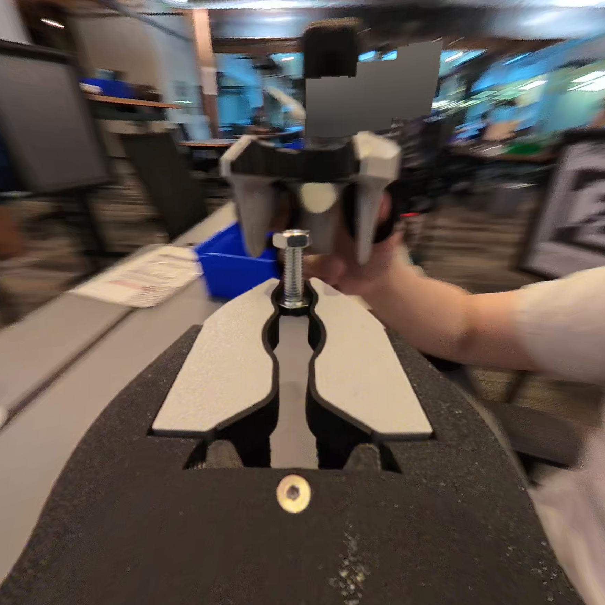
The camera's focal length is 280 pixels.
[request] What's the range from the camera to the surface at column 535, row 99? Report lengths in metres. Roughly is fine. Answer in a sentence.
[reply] The surface at column 535, row 99 sits 4.69 metres from the camera.
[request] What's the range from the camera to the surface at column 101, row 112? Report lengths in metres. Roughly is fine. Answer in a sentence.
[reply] Measured from the camera, the surface at column 101, row 112 is 1.86 metres away.
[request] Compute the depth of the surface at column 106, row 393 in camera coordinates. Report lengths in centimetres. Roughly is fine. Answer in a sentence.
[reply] The surface at column 106, row 393 appears at a camera distance of 36 centimetres.
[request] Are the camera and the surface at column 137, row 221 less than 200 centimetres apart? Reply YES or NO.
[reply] NO
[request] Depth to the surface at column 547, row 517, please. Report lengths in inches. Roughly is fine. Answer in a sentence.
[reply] Looking through the camera, the surface at column 547, row 517 is about 12 inches away.
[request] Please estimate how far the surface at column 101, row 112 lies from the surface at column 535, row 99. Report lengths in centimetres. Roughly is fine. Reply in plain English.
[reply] Straight-line distance, the surface at column 101, row 112 to the surface at column 535, row 99: 633 centimetres.
